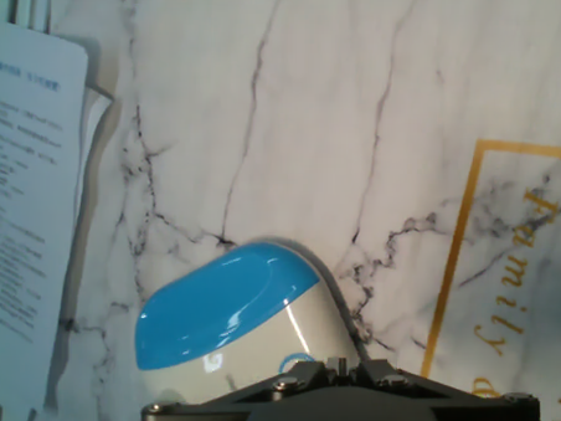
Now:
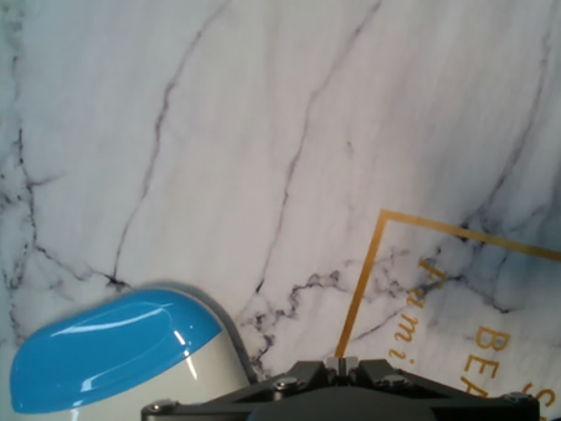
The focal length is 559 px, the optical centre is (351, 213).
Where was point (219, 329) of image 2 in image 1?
[316, 279]
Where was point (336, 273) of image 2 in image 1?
[433, 215]
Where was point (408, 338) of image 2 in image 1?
[518, 282]
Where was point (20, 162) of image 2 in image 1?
[139, 135]
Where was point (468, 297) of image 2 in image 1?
out of view
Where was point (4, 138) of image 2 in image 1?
[125, 116]
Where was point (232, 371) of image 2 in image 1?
[332, 323]
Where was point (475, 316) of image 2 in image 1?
out of view
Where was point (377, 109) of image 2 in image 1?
[465, 31]
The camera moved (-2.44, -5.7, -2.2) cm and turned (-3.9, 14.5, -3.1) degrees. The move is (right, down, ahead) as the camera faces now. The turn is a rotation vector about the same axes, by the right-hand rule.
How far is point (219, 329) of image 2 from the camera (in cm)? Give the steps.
In image 1: (316, 279)
Lens distortion: small
Corrected for the turn = (316, 279) rotated by (3.9, -14.5, 3.1) degrees = (166, 237)
Parallax in y = 237 - 329 = -92 px
Pixels from centre = 237 - 213 = 24 px
Depth = (focal length · move down - pixels from centre · move ahead) / parallax = (559 · (-5.7) - 24 · (-2.2)) / (-92) = (-3186.3 - (-52.8)) / (-92) = -3133.5 / (-92) = 34.1 cm
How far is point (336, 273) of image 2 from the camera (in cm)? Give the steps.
In image 1: (433, 215)
Lens distortion: small
Corrected for the turn = (433, 215) rotated by (3.9, -14.5, 3.1) degrees = (292, 177)
Parallax in y = 177 - 273 = -96 px
Pixels from centre = 177 - 213 = -36 px
Depth = (focal length · move down - pixels from centre · move ahead) / parallax = (559 · (-5.7) - (-36) · (-2.2)) / (-96) = (-3186.3 - 79.2) / (-96) = -3265.5 / (-96) = 34.0 cm
